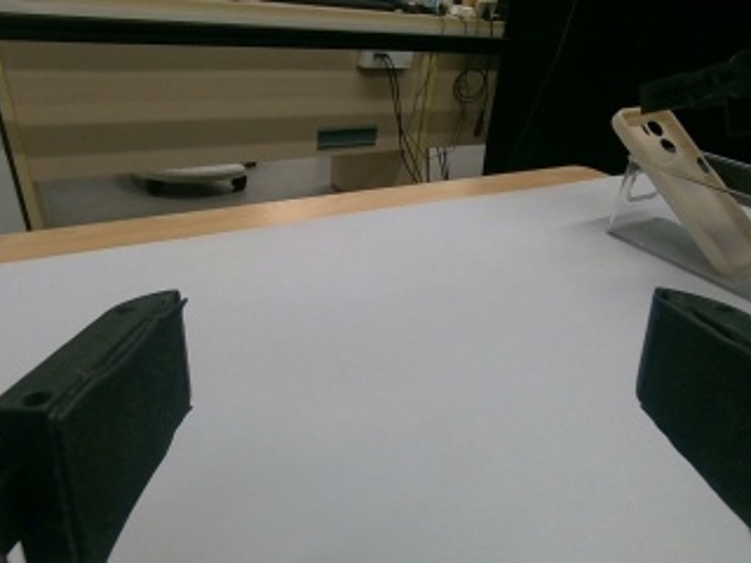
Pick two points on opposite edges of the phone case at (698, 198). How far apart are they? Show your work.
Real span ~ 17.3 cm
Endpoints: (633, 109), (750, 268)
Span in the image = sqrt((750 - 633)**2 + (268 - 109)**2) = 197 px
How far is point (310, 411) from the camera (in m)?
0.247
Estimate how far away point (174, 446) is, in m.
0.222
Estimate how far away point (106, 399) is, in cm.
6.7
